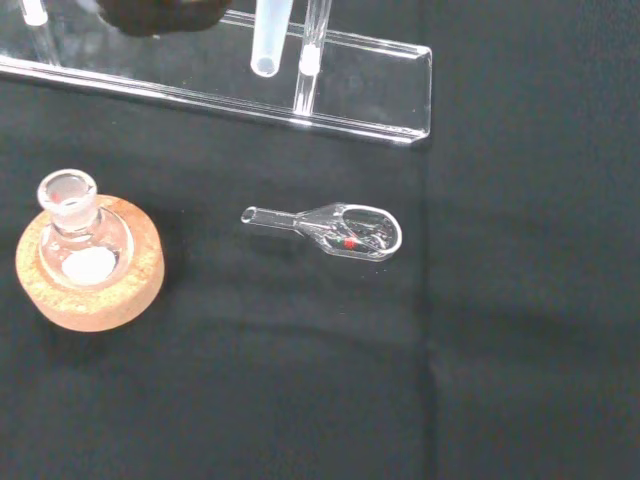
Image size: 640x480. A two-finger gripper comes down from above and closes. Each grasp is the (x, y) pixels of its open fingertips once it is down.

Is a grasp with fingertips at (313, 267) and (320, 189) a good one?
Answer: Yes

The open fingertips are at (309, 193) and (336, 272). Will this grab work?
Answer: Yes

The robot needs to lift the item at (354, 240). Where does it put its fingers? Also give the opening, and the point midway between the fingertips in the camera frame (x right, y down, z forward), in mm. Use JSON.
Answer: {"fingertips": [[318, 255], [323, 200]], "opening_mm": 44, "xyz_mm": [-1, -9, 415]}

